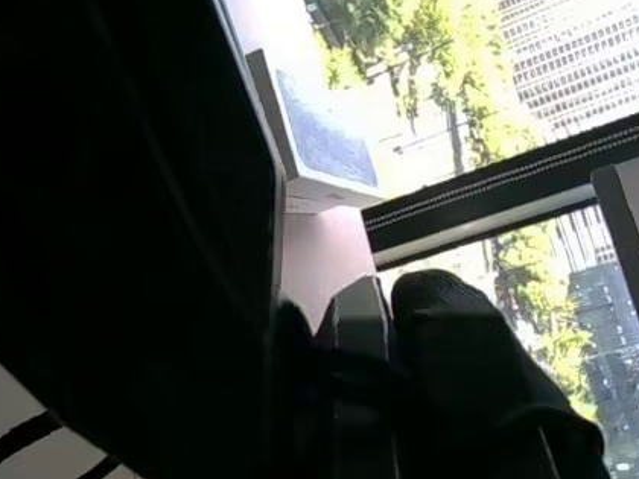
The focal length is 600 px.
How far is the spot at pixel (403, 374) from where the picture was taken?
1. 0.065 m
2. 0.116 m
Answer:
1. 0.065 m
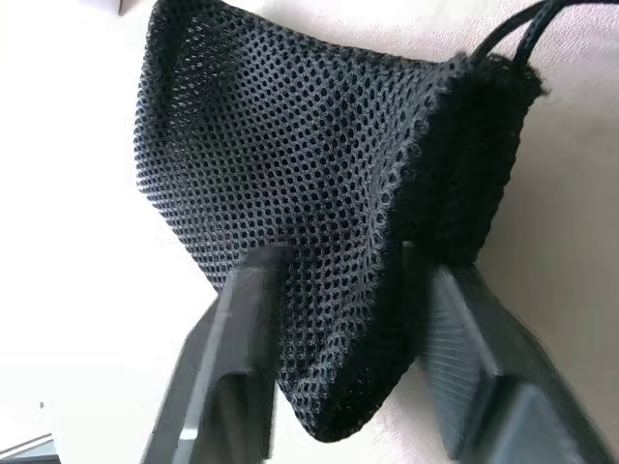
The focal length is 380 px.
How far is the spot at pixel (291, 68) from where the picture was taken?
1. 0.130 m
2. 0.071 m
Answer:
1. 0.130 m
